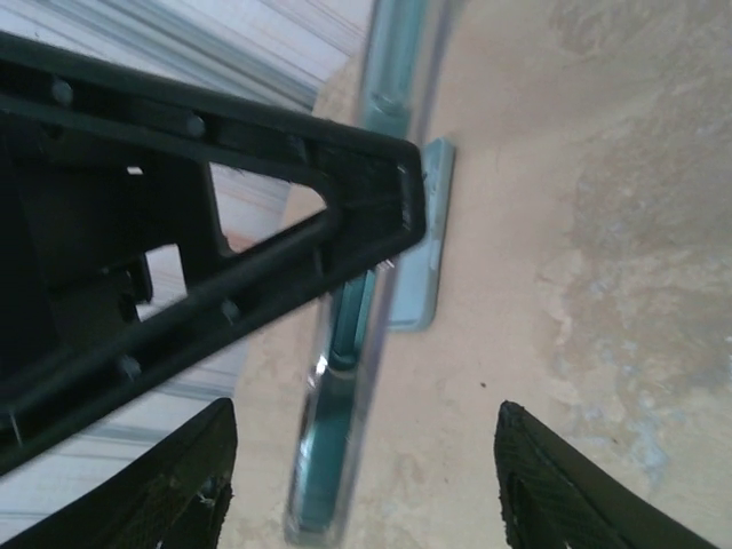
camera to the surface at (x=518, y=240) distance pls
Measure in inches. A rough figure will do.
10
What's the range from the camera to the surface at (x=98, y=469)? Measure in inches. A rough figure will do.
23
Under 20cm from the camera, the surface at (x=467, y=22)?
nope
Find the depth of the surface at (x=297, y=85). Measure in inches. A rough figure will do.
28
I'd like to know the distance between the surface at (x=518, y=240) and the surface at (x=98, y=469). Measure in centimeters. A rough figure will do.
62
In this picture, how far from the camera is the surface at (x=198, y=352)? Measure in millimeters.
64
